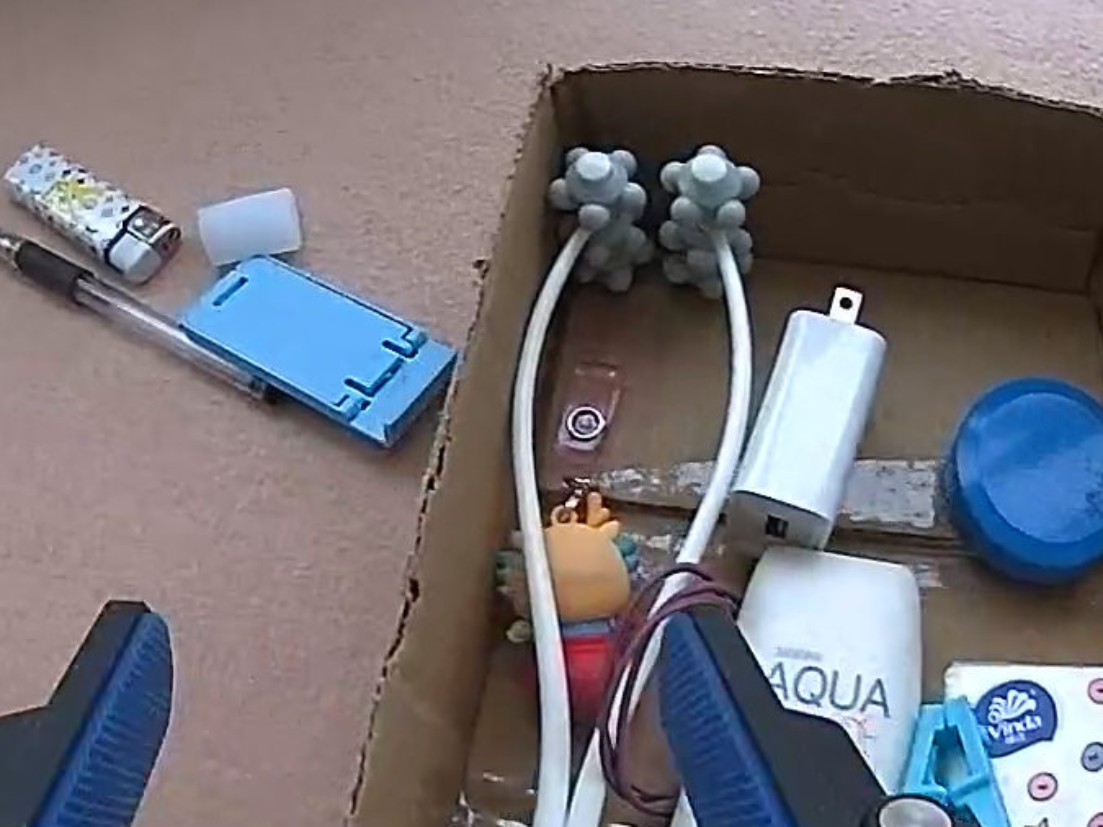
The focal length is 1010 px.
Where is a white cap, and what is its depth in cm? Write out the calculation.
Position in the image: (245, 226)
Endpoints: (199, 240), (297, 216)
Span in pixels = √((297 − 199)² + (240 − 216)²) = 101 px
Actual span ≈ 3.2 cm
Depth = focal length × actual span / span in pixels = 1010 × 3.2 / 101 = 32.0 cm
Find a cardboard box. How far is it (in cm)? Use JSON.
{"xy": [1009, 234], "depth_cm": 23.4}
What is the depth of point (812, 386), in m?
0.203
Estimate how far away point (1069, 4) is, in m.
0.301
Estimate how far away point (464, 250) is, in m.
0.294
